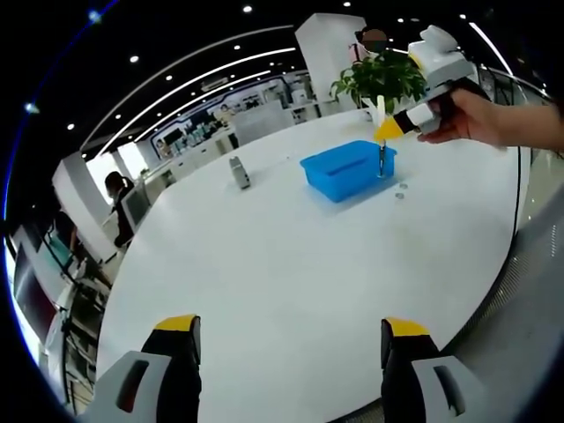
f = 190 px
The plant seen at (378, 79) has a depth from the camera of 420 mm.
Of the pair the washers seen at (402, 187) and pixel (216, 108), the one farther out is pixel (216, 108).
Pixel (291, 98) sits 3041 mm from the camera.
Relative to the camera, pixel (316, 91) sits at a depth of 2915 mm.
